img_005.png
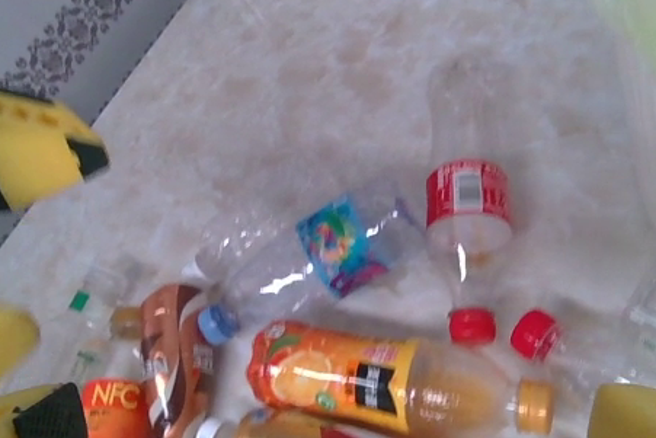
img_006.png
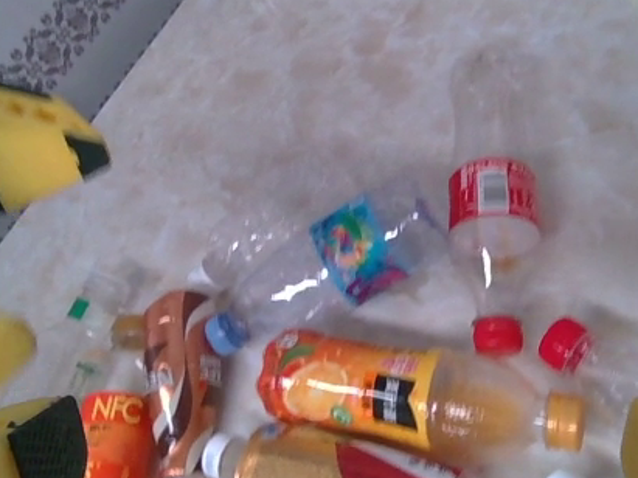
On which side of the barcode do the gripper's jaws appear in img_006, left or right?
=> left
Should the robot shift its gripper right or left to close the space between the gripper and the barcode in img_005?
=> right
